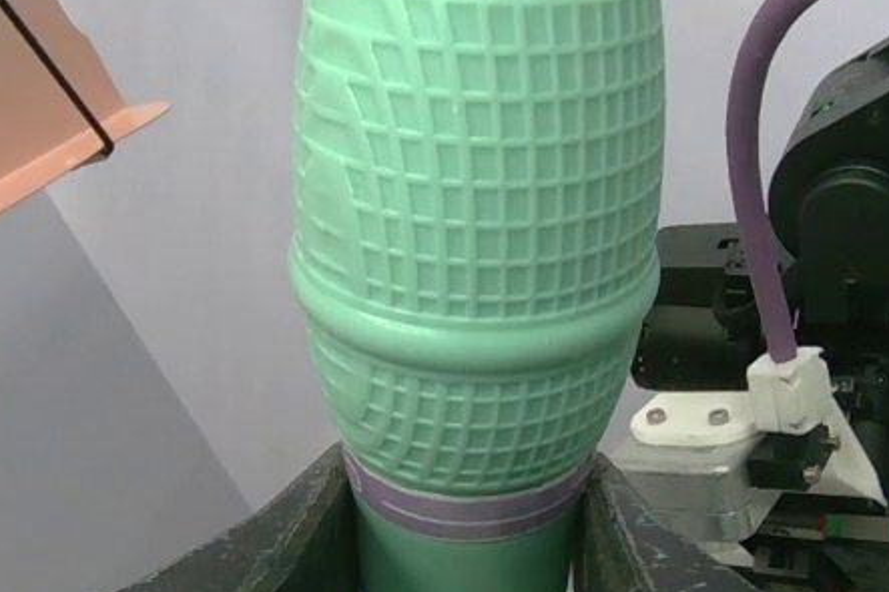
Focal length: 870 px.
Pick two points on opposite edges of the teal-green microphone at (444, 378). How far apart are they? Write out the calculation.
Physical size ≈ 3.7 cm
Endpoints: (318, 375), (623, 383)
Apparent size = √((623 - 318)² + (383 - 375)²) = 305 px
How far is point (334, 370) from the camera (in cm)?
10.3
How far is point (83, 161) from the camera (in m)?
0.277
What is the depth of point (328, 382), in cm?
10.7
